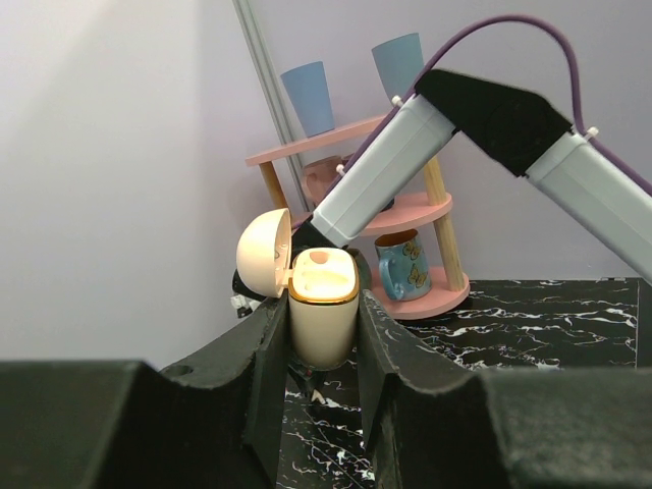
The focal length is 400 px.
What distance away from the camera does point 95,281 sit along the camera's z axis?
66.4 cm

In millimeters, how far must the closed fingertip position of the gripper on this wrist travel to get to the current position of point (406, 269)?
580

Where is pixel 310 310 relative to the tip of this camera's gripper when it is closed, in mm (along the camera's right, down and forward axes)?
(-3, -1, -32)

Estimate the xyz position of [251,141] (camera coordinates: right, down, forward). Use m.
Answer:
(-0.180, -0.252, 0.934)

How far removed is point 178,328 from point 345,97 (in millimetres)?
598

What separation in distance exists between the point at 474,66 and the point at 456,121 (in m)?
0.434

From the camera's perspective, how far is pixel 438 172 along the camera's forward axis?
662mm

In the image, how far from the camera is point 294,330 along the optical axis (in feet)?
0.403

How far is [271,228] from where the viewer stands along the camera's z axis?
4.98 inches

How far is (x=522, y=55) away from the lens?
2.165 ft

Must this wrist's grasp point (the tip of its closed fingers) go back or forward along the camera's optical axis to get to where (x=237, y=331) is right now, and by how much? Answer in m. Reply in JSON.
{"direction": "back", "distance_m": 0.049}

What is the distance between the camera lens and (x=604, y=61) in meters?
0.607

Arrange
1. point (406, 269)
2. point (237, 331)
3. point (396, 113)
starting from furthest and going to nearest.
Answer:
point (406, 269) → point (396, 113) → point (237, 331)

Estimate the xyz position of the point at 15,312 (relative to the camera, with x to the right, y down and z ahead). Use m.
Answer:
(-0.461, 0.095, 0.580)

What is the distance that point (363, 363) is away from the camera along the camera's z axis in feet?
0.348

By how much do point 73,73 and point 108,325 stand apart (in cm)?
42.4

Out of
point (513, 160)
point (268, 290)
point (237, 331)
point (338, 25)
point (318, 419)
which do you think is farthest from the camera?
point (338, 25)

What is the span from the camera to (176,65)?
2.592 ft

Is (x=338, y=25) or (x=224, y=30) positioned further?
(x=224, y=30)

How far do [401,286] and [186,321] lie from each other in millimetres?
430

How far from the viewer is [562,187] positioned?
0.361m

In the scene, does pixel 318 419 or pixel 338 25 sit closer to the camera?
pixel 318 419

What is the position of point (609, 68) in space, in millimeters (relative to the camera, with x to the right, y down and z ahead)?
(436, -277, 607)

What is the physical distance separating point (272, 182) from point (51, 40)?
0.442 m

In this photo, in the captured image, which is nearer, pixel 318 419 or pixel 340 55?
pixel 318 419

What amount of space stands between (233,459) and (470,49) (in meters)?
0.790

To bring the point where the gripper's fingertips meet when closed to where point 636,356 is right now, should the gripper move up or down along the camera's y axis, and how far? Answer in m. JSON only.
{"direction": "down", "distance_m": 0.116}
